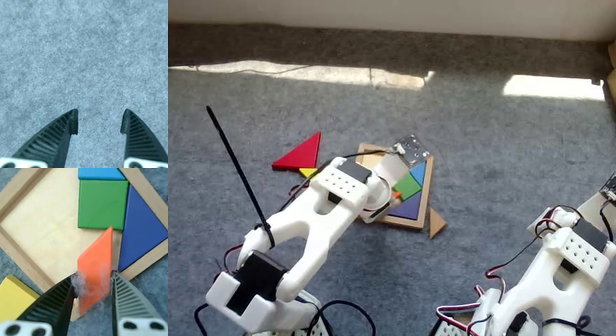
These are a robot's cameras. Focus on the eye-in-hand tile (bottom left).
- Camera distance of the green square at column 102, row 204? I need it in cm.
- About 11.3 cm.
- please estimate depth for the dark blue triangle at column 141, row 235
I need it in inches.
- About 4.5 in.
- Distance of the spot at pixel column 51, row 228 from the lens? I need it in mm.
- About 128 mm.
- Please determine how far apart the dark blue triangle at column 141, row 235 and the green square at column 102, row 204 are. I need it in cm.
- About 3.5 cm.
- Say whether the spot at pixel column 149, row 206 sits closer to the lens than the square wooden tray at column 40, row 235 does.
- Yep.
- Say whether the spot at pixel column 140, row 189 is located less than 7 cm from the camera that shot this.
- Nope.
